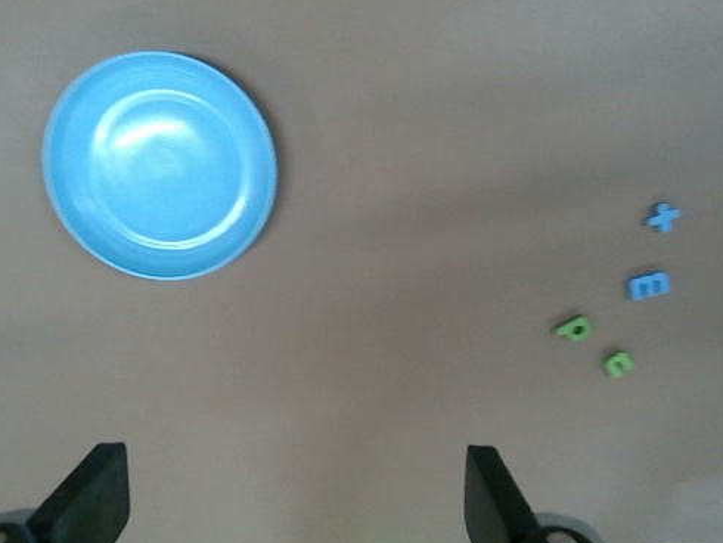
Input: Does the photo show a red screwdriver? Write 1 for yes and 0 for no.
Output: 0
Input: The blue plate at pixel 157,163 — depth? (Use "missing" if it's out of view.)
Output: I'd estimate 0.506 m.
